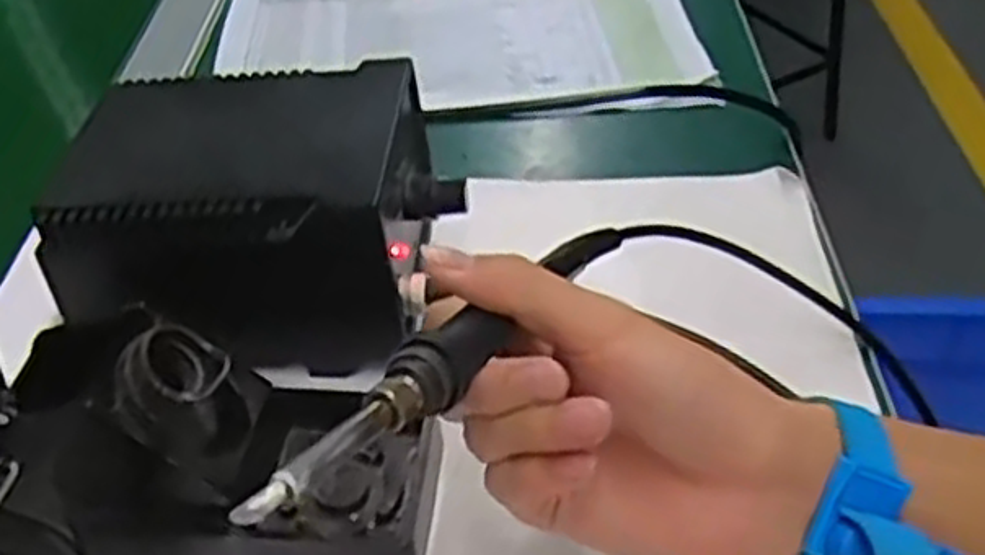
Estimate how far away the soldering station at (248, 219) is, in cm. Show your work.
Edge pixels: (35, 208), (460, 208)
Physical span across the line of sight ≈ 18.7 cm
Span in pixels = 460 − 35 = 425 px
Focal length ≈ 1050 px
Depth = focal length × physical span / span in pixels = 1050 × 18.7 / 425 = 46.2 cm
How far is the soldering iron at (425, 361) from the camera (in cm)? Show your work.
Edge pixels: (231, 521), (622, 235)
Physical span across the line of sight ≈ 14.5 cm
Span in pixels = √((622 − 231)² + (521 − 235)²) = 484 px
Depth = focal length × physical span / span in pixels = 1050 × 14.5 / 484 = 31.5 cm
